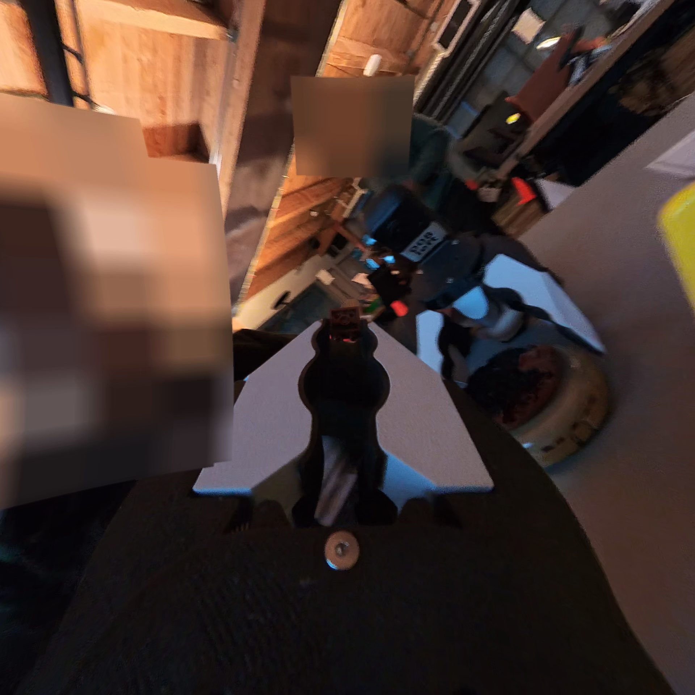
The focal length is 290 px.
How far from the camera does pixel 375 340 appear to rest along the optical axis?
11.6 centimetres

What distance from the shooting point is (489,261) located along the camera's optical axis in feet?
0.765

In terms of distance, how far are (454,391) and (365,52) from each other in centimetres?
567.5

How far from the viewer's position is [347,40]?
152.06 inches

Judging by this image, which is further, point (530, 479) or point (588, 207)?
point (588, 207)

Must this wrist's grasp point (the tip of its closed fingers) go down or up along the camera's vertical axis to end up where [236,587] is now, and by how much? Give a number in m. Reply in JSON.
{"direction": "down", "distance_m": 0.051}

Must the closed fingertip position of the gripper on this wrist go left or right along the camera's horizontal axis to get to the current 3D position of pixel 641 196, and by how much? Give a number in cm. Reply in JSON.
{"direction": "right", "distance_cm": 30.7}

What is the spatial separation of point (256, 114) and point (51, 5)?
5.846 ft

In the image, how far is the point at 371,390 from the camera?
0.495 m

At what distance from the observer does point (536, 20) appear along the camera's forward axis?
13.748 feet

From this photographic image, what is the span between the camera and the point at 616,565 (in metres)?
0.114

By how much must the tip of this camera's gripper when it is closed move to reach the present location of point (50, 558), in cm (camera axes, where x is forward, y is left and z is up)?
(10.5, 26.1, -20.0)

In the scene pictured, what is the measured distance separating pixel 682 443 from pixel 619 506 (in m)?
0.038

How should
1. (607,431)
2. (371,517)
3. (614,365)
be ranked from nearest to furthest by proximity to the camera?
(607,431) < (614,365) < (371,517)

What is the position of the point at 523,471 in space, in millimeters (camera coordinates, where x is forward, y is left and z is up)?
(67, -40, -29)

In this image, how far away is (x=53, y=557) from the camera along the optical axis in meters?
0.259

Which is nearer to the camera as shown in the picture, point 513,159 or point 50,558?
point 50,558

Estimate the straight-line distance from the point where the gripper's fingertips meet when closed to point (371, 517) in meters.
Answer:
0.178

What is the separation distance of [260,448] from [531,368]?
0.172 metres

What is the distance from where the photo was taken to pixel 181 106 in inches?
111.13

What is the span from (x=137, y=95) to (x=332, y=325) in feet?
11.646

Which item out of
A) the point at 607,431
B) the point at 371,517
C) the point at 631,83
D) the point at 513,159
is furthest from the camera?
the point at 631,83

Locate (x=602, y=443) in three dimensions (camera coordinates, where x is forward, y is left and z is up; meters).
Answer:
(0.152, -0.133, -0.050)

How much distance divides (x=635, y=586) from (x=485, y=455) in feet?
0.327

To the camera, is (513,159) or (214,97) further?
(214,97)

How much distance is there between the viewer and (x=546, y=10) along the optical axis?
461.6 centimetres

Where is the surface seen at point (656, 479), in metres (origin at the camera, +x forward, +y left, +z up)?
(0.123, -0.130, -0.056)
